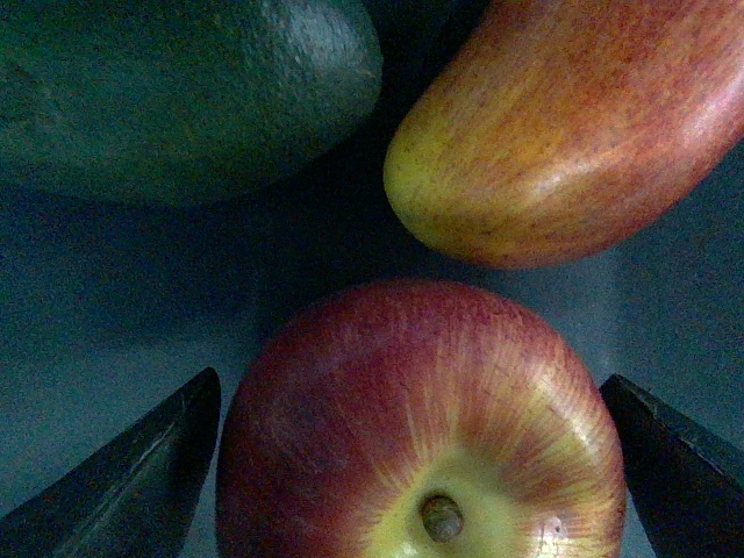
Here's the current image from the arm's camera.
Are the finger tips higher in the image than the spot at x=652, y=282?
no
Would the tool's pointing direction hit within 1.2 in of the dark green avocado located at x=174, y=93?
no
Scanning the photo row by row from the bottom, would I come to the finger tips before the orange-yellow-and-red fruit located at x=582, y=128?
yes
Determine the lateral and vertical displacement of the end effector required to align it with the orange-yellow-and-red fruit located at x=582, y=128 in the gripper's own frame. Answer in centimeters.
3.0 cm right, 5.3 cm up
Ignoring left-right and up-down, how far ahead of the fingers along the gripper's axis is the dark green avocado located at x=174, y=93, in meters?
0.009 m
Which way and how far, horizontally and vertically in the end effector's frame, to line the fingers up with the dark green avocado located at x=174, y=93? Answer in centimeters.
4.2 cm left, 5.9 cm up
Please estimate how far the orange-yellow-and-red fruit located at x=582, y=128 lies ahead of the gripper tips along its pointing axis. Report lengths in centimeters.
1.0 cm
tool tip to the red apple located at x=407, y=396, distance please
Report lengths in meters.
0.033 m
